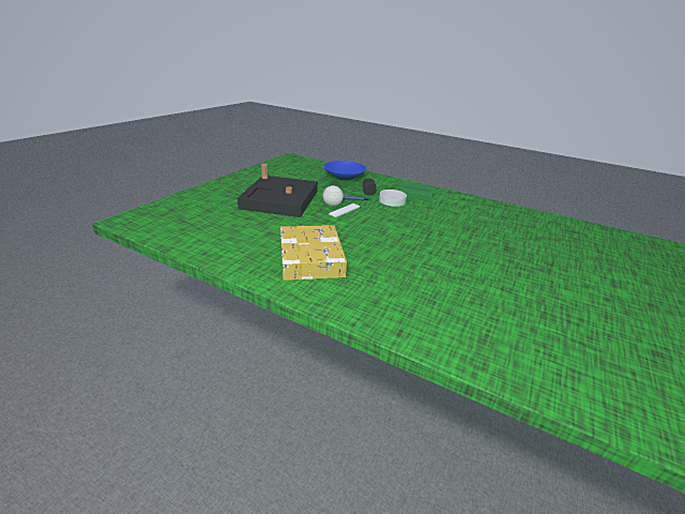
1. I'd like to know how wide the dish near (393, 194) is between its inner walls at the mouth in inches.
3.0
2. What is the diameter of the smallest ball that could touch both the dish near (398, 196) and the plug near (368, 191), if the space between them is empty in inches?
0.7
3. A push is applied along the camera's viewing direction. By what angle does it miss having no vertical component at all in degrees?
31
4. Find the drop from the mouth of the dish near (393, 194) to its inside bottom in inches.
0.7
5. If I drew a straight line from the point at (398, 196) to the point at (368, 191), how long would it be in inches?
3.7
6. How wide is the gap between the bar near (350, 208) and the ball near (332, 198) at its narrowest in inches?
0.6
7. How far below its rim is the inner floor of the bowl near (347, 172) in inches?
1.3
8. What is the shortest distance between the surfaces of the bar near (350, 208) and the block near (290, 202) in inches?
2.7
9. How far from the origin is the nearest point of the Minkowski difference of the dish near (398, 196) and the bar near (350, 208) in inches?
3.1
